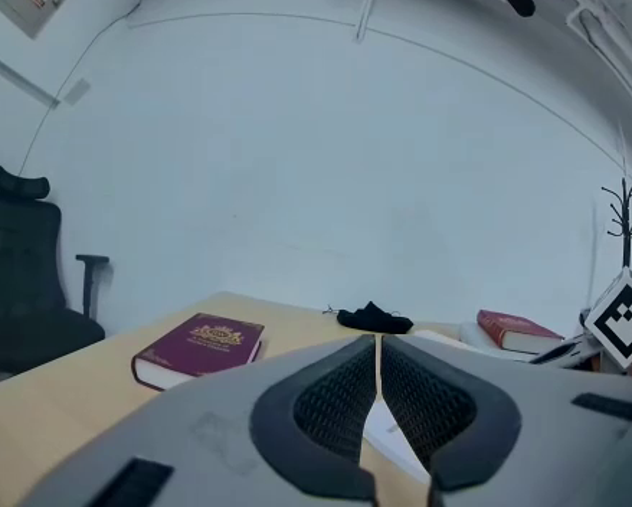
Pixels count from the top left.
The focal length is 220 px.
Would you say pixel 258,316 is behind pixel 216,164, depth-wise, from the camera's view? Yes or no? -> no
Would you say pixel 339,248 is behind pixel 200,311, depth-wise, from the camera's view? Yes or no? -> yes
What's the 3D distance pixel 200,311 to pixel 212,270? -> About 10.8 in apart.
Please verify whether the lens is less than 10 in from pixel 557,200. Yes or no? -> no
